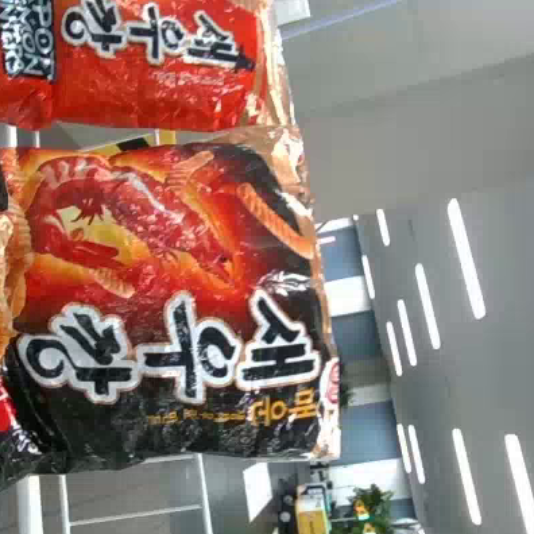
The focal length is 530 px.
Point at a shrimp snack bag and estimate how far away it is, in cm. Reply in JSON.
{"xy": [131, 316], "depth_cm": 22.3}
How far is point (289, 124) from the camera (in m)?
0.296
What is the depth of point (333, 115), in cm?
138.4
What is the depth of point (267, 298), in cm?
24.0
